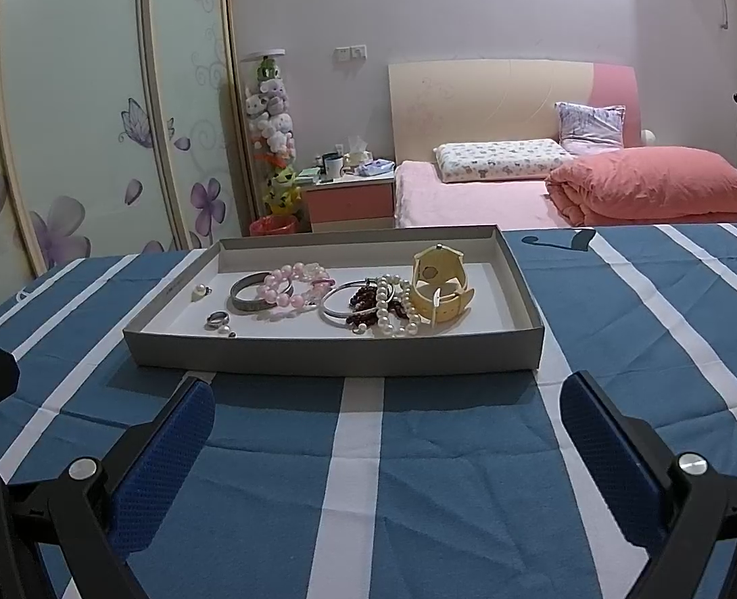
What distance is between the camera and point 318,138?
87.62 inches

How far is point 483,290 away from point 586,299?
0.318ft

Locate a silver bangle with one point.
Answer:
(247, 297)

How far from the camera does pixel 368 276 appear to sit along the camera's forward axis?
16.85 inches

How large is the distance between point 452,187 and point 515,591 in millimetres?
1746

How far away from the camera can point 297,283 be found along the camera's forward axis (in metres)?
0.43

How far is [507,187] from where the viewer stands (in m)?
1.69

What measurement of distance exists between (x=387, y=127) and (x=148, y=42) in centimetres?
135.5

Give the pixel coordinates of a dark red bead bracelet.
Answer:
(367, 301)

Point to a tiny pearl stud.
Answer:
(228, 330)

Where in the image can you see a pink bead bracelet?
(288, 290)

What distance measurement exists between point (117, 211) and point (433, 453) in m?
1.42

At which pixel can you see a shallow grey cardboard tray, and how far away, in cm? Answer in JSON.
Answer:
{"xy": [335, 354], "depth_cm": 28.1}

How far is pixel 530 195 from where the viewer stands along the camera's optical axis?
1580 millimetres

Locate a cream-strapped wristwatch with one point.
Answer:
[440,290]

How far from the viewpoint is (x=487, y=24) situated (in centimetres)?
184.1

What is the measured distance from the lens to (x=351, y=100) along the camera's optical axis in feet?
6.94

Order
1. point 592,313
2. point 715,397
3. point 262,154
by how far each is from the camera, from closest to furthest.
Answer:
point 715,397 → point 592,313 → point 262,154

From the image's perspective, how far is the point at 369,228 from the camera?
6.895ft

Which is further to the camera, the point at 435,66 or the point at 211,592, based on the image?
the point at 435,66

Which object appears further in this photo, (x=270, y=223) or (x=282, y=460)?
(x=270, y=223)

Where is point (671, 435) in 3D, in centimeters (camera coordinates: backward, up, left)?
(-19.4, -8.8, -18.0)

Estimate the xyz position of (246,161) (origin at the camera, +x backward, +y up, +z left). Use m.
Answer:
(-2.320, 0.805, 0.736)
